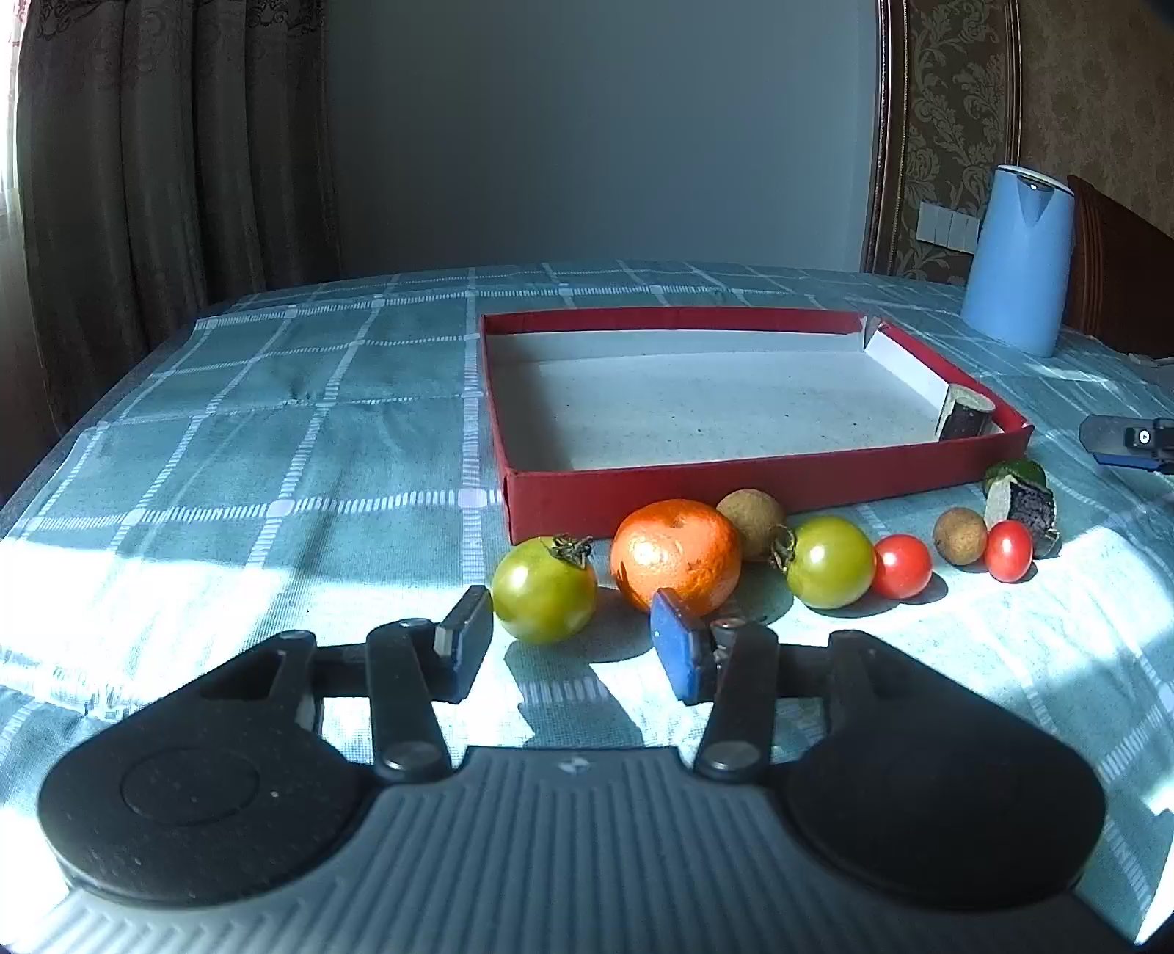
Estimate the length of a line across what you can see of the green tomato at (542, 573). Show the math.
Physical size ≈ 3.1 cm
Endpoints: (539, 536), (550, 643)
Size in the image = √((550 - 539)² + (643 - 536)²) = 108 px
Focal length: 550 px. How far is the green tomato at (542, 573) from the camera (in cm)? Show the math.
Depth = focal length · physical size / size in the image = 550 · 3.1 / 108 = 15.8 cm
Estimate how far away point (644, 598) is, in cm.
16.9
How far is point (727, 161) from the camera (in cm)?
102.1
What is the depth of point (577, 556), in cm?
15.4
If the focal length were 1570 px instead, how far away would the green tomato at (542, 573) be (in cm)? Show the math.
Depth = focal length · physical size / size in the image = 1570 · 3.1 / 108 = 45.1 cm
